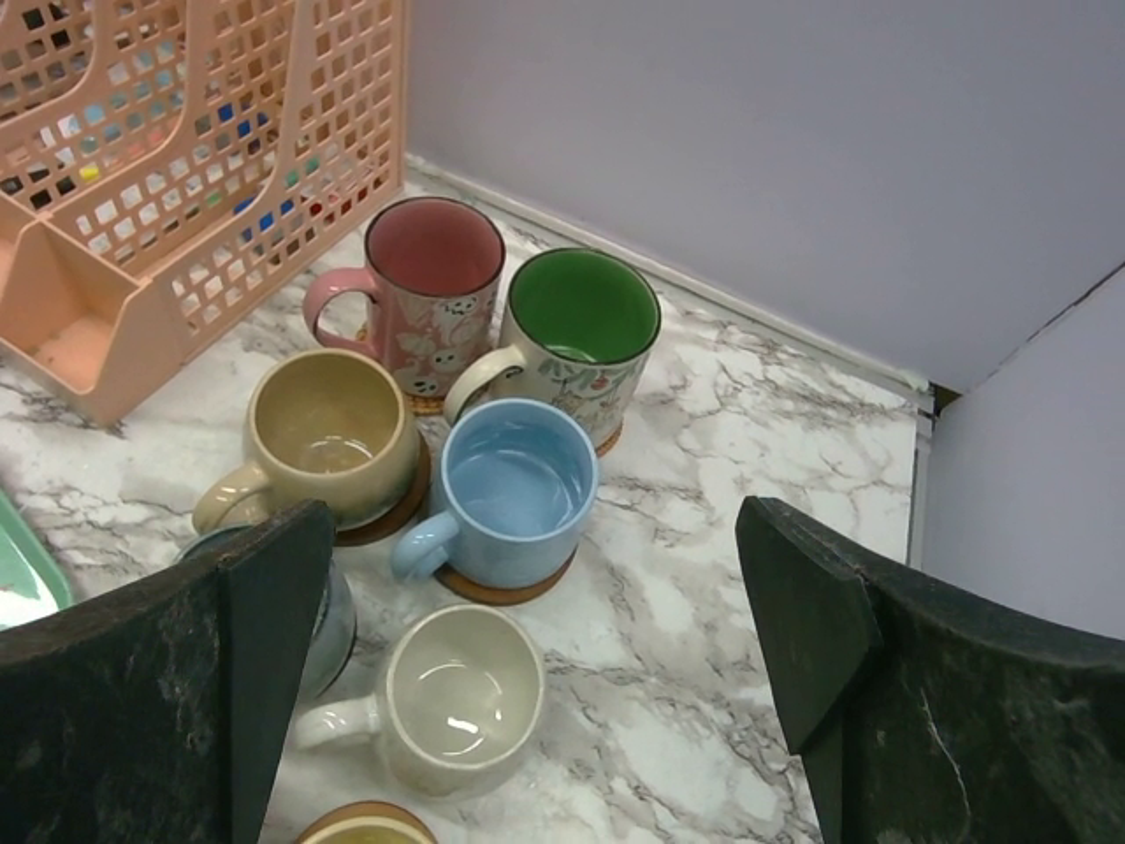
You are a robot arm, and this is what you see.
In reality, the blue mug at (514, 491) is 9 cm wide.
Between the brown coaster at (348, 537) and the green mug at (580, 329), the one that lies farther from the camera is the green mug.
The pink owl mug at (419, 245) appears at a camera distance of 45 cm.
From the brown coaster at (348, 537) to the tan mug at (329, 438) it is 7 cm.
